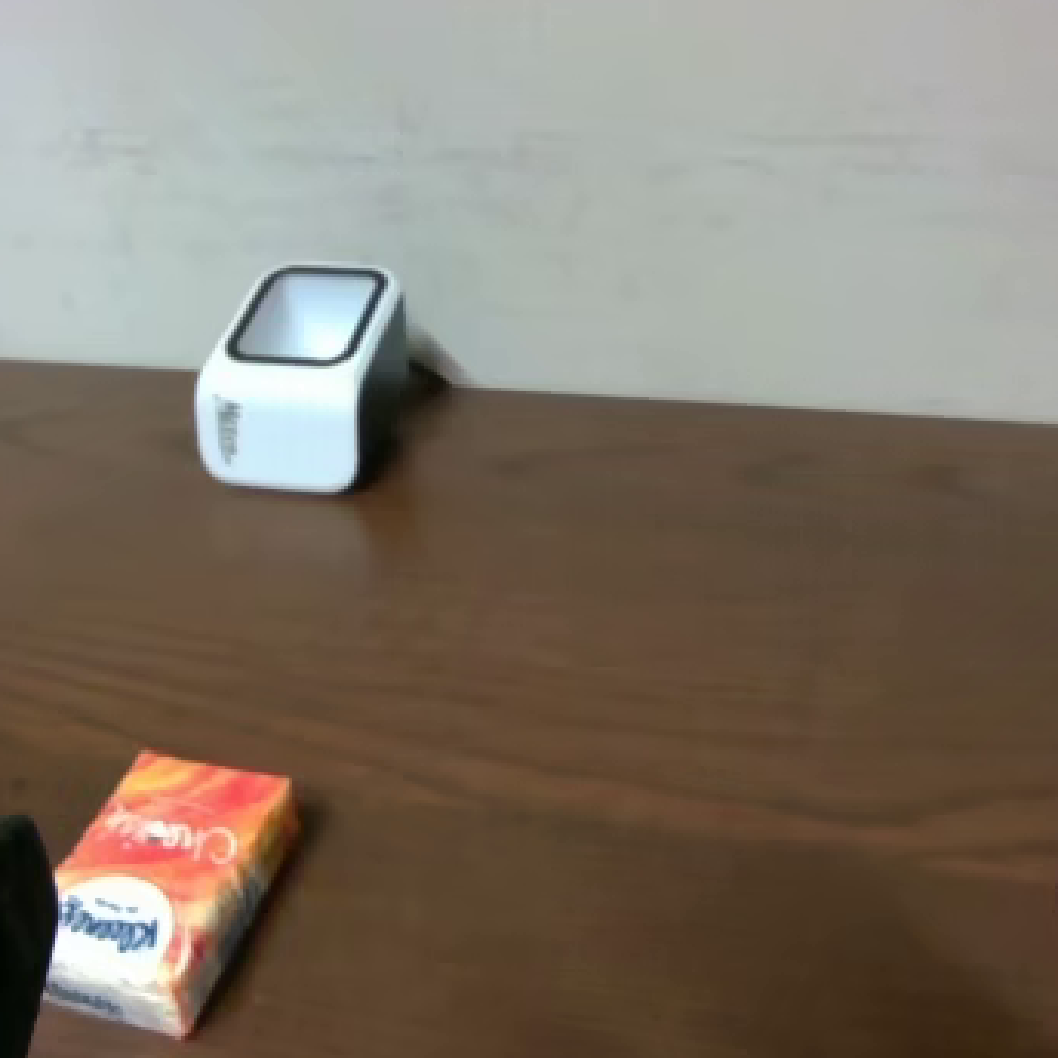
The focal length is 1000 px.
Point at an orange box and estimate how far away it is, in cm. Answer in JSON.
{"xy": [170, 865], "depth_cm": 27.3}
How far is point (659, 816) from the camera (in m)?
0.33
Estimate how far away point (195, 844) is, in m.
0.28
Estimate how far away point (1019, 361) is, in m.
0.56
